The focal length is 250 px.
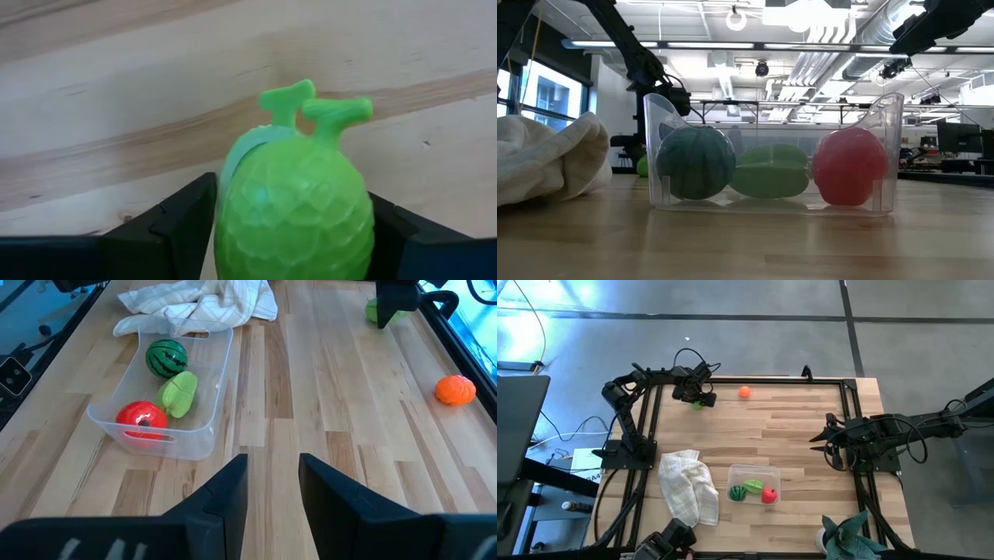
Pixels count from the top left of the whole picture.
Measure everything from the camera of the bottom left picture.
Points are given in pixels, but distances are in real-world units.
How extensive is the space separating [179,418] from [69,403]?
16.5 centimetres

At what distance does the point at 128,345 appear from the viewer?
1.474ft

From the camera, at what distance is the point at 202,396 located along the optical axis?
391mm

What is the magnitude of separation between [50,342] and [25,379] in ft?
0.349

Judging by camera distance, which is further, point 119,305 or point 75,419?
point 119,305

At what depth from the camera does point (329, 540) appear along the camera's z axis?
0.074 m

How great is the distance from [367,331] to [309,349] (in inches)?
5.59

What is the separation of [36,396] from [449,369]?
0.696 m

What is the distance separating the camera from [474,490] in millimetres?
326

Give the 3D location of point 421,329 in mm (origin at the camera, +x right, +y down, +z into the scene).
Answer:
(359, -196, 530)

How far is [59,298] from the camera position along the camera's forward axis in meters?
0.509

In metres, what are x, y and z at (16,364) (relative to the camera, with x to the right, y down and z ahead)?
(-0.336, -0.081, 0.354)

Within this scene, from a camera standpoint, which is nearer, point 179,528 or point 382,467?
point 179,528

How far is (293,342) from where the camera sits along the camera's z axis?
47.9 centimetres

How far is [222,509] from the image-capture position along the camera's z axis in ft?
0.199

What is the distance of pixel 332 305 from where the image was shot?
56.3 cm

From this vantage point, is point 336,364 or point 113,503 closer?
point 113,503
